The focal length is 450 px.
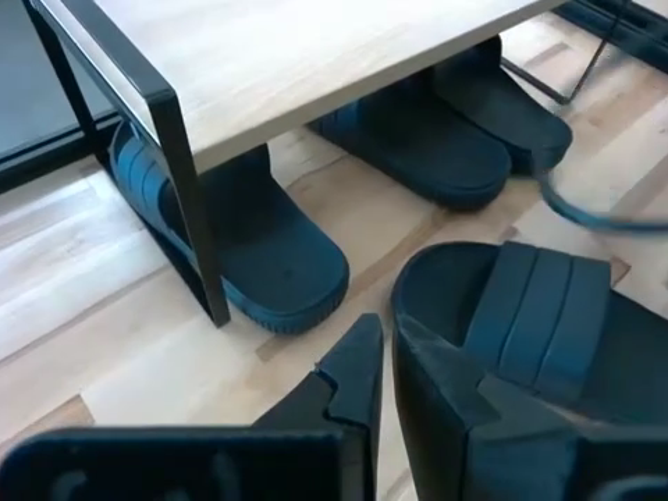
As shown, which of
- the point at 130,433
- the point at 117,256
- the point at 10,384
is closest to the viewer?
the point at 130,433

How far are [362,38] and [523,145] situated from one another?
0.202 meters

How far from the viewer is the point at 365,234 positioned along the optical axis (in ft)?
1.159

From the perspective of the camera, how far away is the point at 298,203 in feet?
1.202

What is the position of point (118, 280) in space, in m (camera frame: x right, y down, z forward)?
(-0.151, 0.021, 0.319)

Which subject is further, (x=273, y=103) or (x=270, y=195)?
(x=270, y=195)

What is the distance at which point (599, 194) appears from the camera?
1.290ft

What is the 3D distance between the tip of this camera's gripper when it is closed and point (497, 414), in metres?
0.050

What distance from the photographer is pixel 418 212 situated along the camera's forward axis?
14.50 inches

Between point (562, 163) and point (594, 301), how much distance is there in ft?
0.583

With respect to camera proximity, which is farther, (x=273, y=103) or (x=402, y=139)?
(x=402, y=139)

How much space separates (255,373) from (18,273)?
0.184 meters

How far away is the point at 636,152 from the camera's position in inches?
16.83

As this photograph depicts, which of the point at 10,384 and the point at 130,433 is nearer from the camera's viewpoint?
the point at 130,433

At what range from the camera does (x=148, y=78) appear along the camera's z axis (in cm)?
16.4

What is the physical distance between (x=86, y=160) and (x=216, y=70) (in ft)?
0.719

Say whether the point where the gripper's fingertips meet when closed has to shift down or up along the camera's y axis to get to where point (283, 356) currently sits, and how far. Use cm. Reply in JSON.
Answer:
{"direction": "down", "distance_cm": 4.9}

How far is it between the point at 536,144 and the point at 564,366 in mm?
202

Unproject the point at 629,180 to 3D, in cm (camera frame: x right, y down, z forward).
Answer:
(27.3, -6.5, 40.6)

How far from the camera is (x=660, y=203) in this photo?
1.284 ft

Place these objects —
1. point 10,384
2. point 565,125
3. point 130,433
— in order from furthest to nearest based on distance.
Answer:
point 565,125, point 10,384, point 130,433

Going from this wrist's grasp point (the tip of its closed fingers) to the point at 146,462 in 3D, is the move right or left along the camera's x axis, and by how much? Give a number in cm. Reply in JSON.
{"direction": "left", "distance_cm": 2.8}

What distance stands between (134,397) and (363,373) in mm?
248

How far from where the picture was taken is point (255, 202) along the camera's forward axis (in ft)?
1.073

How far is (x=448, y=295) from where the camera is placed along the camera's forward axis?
0.317 meters

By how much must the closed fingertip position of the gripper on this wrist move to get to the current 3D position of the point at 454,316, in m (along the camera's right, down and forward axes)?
(0.070, 0.026, 0.199)

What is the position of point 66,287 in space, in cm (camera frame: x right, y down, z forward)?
(-18.5, 2.5, 31.4)
